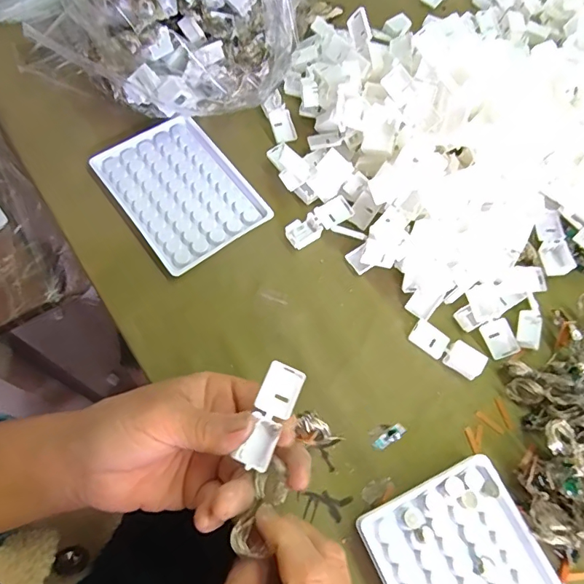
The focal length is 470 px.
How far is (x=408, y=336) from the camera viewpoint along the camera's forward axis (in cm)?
34.6

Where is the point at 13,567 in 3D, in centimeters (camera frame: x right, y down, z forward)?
(-15.5, 15.4, 26.3)

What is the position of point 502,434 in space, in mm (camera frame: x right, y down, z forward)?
(146, 98, 326)

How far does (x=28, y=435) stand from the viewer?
0.268 m

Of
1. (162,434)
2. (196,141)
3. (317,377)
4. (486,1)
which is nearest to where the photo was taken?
(162,434)

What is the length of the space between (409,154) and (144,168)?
211 millimetres

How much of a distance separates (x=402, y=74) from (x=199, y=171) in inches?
6.93

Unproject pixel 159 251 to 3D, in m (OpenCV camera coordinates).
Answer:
(-0.100, -0.031, 0.357)

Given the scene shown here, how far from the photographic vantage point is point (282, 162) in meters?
0.366

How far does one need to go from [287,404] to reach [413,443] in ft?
0.382

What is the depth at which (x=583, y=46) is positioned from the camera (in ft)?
1.406

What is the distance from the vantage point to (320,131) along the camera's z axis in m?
0.407

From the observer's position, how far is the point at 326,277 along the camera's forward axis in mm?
365

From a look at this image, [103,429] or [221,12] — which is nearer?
[103,429]

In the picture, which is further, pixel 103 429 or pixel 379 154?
pixel 379 154

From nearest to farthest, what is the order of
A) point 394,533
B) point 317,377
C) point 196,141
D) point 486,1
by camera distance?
point 394,533 < point 317,377 < point 196,141 < point 486,1

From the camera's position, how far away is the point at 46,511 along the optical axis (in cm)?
27.7

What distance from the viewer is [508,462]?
318mm

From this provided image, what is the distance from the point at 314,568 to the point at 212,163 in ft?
1.001

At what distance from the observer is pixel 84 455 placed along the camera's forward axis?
0.254 metres

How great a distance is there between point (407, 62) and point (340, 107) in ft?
0.266

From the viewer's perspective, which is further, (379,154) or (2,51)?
(2,51)

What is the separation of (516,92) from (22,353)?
556 mm
